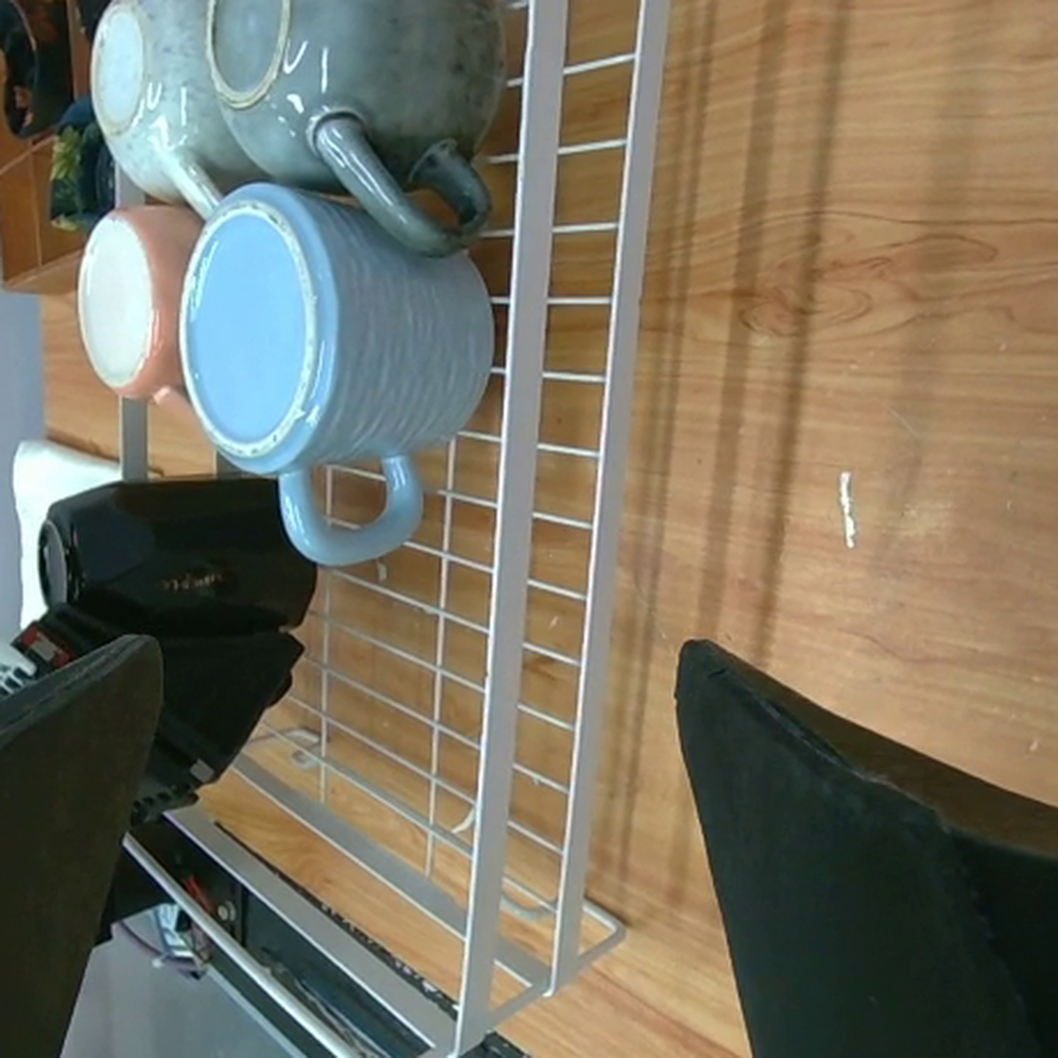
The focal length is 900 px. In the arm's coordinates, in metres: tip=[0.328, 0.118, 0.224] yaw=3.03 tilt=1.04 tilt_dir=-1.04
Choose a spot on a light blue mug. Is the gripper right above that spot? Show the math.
Light blue mug: at (339, 346)
Spot straight below the gripper: (882, 560)
Gap right in the picture: about -0.131 m
Gap up in the picture: about 0.070 m
Picture right, in the arm's axes = (cos(yaw), sin(yaw)) = (cos(3.03), sin(3.03)) = (-0.994, 0.111)
Picture up, in the arm's axes = (-sin(yaw), cos(yaw)) = (-0.111, -0.994)
Move = gap right * picture right + gap up * picture up = -0.131 * (-0.994, 0.111) + 0.070 * (-0.111, -0.994) = (0.122, -0.084) m
New position = tip + move = (0.328, 0.118) + (0.122, -0.084) = (0.450, 0.034) m
Length of the move = sqrt(0.122^2 + (-0.084)^2) = 0.148 m
Lined up (within 0.02 m)? 0.148 >= 0.02, so no
